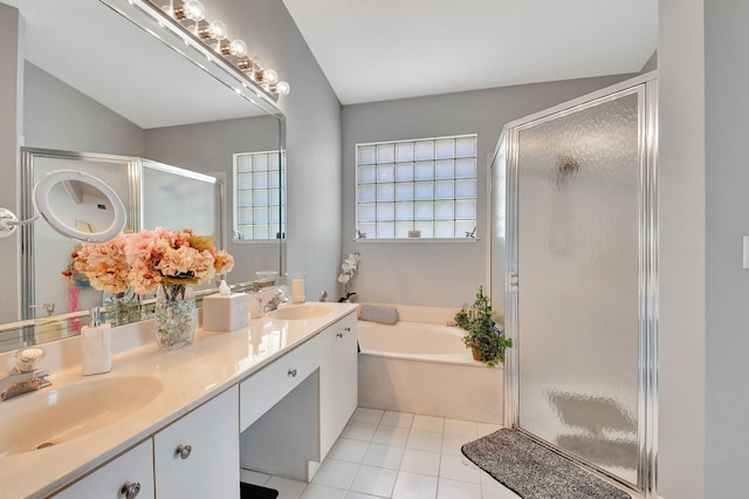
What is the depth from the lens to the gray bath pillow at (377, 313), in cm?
310.2
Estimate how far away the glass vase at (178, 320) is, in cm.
115.0
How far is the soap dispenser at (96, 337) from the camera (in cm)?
91.2
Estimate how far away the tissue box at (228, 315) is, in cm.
139.8
